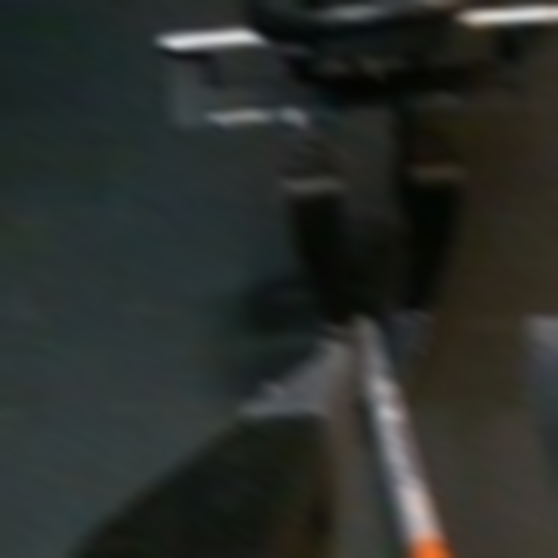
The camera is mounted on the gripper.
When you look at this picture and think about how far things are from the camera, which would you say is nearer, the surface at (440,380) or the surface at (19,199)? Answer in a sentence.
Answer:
The surface at (440,380) sits closer.
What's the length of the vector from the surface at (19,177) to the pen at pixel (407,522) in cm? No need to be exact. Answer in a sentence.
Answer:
I'd say 24 centimetres.
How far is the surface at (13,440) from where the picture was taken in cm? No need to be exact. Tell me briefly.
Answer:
Around 38 centimetres.
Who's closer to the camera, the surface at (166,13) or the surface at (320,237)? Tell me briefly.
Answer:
The surface at (320,237), by the look of it.
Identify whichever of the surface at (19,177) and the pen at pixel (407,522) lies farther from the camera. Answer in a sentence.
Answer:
The surface at (19,177) is further.
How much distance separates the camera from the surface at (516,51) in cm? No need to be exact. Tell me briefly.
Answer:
Estimated at 32 centimetres.
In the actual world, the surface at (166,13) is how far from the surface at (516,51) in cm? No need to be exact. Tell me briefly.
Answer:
25 centimetres or so.
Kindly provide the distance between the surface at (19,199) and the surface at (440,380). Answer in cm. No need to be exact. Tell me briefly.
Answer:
Looks like 22 centimetres.
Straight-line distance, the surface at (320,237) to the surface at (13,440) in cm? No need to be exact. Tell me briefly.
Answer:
Best guess: 14 centimetres.
